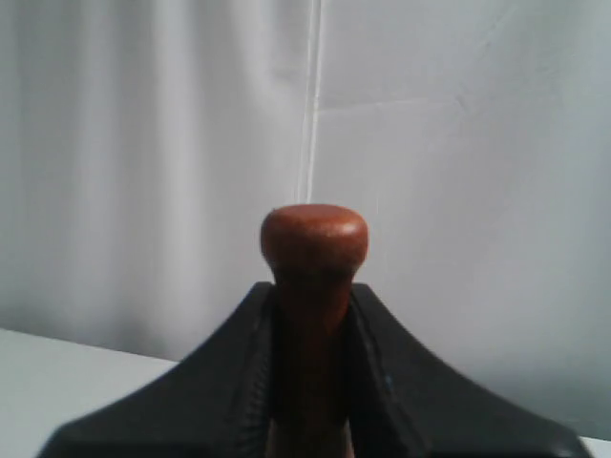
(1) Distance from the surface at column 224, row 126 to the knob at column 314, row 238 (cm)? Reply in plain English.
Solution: Straight-line distance, the knob at column 314, row 238 to the surface at column 224, row 126: 66.8 centimetres.
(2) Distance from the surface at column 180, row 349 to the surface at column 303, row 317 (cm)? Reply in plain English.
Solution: Straight-line distance, the surface at column 303, row 317 to the surface at column 180, row 349: 78.7 centimetres.
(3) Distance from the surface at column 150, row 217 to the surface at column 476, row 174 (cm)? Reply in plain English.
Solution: Straight-line distance, the surface at column 476, row 174 to the surface at column 150, row 217: 52.0 centimetres.
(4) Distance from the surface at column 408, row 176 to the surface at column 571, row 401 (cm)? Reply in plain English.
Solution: Straight-line distance, the surface at column 571, row 401 to the surface at column 408, row 176: 36.7 centimetres.
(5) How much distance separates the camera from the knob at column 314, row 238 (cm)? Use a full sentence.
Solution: In this image, the depth of the knob at column 314, row 238 is roughly 9.8 centimetres.
